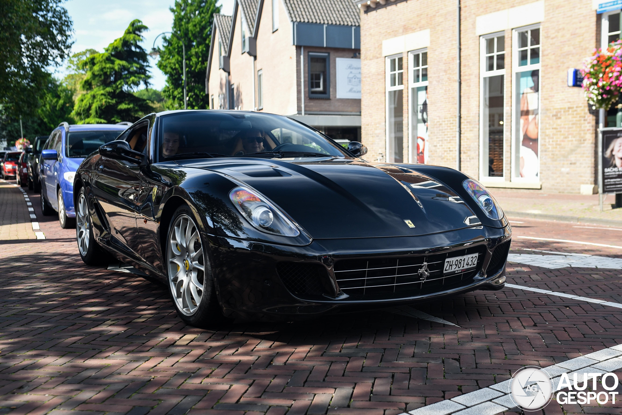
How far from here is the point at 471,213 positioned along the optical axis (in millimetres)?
4102

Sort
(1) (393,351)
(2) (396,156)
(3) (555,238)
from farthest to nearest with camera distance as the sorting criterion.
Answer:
(2) (396,156), (3) (555,238), (1) (393,351)

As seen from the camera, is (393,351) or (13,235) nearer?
(393,351)

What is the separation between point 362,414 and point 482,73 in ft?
57.4

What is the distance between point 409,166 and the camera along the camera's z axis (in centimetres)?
480

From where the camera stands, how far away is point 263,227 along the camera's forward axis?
3574 mm

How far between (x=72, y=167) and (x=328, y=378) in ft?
26.9

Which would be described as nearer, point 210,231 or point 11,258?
point 210,231

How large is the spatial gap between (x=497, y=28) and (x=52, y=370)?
56.5 ft

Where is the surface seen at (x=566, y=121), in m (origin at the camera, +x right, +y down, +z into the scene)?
(6.59, -2.22, 16.23)

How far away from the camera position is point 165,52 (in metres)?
56.8

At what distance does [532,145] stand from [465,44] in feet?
13.0

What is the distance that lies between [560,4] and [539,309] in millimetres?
14063

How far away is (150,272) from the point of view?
481cm

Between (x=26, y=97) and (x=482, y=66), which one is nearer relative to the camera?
(x=482, y=66)

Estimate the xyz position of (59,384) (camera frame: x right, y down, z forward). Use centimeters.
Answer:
(-126, 88, 315)

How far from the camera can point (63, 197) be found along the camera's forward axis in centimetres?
1014

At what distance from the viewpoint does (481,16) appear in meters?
18.5

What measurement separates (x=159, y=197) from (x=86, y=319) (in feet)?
3.32

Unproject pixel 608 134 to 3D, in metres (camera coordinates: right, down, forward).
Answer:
(5.69, -1.40, 12.04)

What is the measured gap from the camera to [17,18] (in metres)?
21.6

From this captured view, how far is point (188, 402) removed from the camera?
286 cm

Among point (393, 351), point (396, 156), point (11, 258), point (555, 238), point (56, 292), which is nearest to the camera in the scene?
point (393, 351)
